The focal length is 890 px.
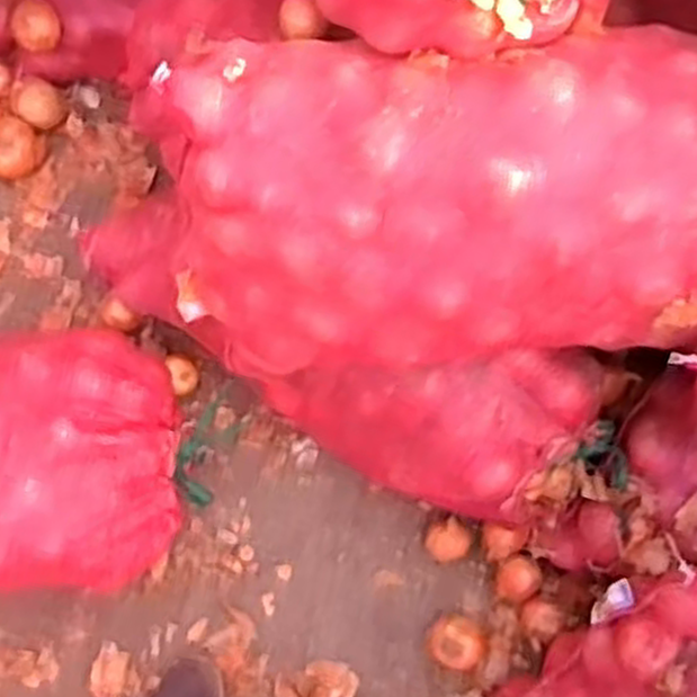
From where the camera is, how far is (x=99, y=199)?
1641 mm

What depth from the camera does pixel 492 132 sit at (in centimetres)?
99.9

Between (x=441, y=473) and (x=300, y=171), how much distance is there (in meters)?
0.495

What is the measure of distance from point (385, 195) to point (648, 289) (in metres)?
0.342

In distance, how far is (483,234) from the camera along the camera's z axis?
1.028 m

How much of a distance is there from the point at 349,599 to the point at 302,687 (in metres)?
0.158

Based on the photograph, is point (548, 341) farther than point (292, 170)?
Yes

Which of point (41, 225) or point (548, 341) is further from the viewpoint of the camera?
point (41, 225)

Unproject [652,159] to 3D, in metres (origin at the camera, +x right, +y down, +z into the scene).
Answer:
(0.336, -0.208, 1.001)

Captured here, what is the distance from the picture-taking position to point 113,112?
1648mm

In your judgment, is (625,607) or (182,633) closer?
(625,607)

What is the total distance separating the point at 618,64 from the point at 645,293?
0.871ft

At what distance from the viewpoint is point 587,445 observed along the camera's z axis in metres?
1.283

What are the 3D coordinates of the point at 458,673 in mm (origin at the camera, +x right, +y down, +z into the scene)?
(179, 526, 1402)

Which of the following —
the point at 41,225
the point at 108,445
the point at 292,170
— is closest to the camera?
the point at 292,170

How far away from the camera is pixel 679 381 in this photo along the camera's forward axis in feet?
4.387

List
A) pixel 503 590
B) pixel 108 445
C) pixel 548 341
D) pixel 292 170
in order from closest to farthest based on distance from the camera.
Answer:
1. pixel 292 170
2. pixel 548 341
3. pixel 108 445
4. pixel 503 590

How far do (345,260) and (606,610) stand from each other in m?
0.638

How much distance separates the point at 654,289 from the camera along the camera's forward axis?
3.550 ft

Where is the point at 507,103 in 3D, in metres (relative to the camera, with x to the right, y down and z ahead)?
(0.175, -0.269, 1.001)

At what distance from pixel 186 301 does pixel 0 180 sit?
0.598 m

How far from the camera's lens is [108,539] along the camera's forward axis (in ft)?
4.167

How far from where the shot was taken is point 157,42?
132.2 cm
